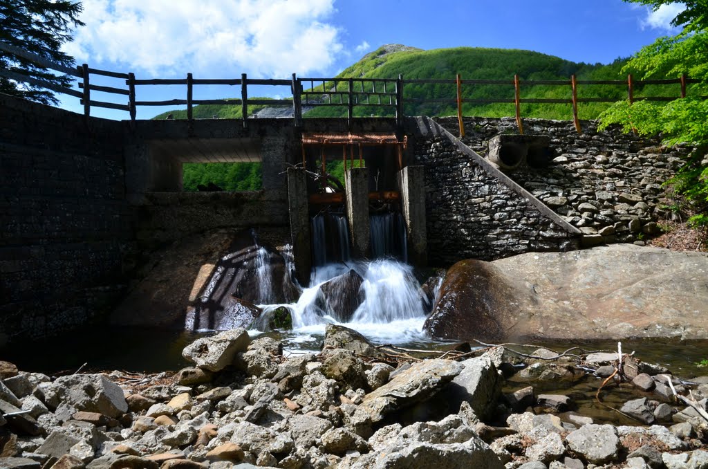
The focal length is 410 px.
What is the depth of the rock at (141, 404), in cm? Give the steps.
Endpoints: (128, 408), (156, 401)
Actual size ≈ 29.6 cm
Apparent size = sqrt((156 - 128)^2 + (408 - 401)^2) = 29 px
Depth = focal length * actual size / apparent size = 410 * 29.6 / 29 = 418.5 cm
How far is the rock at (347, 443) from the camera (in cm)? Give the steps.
Endpoints: (320, 445), (365, 440)
Actual size ≈ 35.2 cm
Apparent size = sqrt((365 - 320)^2 + (445 - 440)^2) = 45 px
Depth = focal length * actual size / apparent size = 410 * 35.2 / 45 = 320.7 cm
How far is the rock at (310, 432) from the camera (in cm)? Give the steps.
Endpoints: (289, 427), (332, 427)
Actual size ≈ 35.4 cm
Apparent size = 332 - 289 = 43 px
Depth = focal length * actual size / apparent size = 410 * 35.4 / 43 = 337.5 cm
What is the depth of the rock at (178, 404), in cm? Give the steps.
Endpoints: (167, 405), (191, 396)
Actual size ≈ 27.0 cm
Apparent size = sqrt((191 - 167)^2 + (405 - 396)^2) = 26 px
Depth = focal length * actual size / apparent size = 410 * 27.0 / 26 = 425.8 cm
